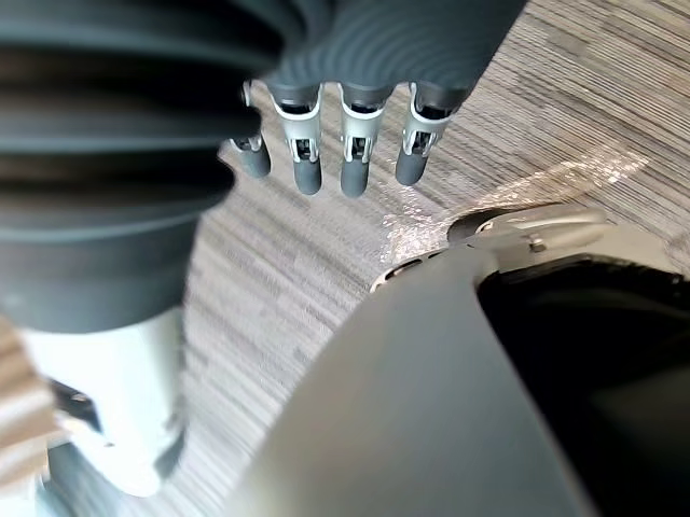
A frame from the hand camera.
Which sits closer to the camera, point x=623, y=140 or point x=81, y=425, in this frame?
Answer:
Point x=81, y=425.
Calculate the distance from point x=623, y=140 to point x=81, y=425. Use cm.
Answer:
67.9 cm.
Tell me the distance from the viewpoint to point x=460, y=271. Use cm.
Answer:
15.3 cm.
How much distance lies between point x=673, y=367 and point x=404, y=203, point to point? Use cm.
Answer:
50.8 cm.
How far away from the viewer does point x=27, y=201 sit? Use cm.
Answer:
6.3 cm.
how far is point x=478, y=162 from point x=460, y=271 in real life
Use cm.
Answer:
47.2 cm.
Need depth of point x=478, y=162 from the camera. Use cm.
Answer:
54.9 cm.
